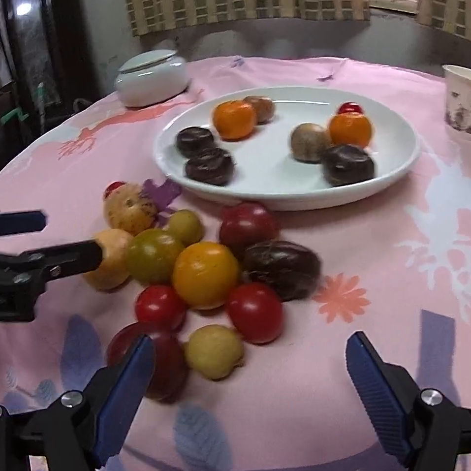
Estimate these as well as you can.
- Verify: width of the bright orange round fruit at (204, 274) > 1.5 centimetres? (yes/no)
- Yes
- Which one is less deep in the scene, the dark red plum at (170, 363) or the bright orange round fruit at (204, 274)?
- Pretty sure it's the dark red plum.
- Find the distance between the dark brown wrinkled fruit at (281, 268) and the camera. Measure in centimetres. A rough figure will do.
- 15 centimetres or so.
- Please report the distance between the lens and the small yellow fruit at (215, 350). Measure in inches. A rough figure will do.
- Close to 5 inches.
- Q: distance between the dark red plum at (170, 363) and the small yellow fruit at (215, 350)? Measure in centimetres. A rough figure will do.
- ~2 centimetres
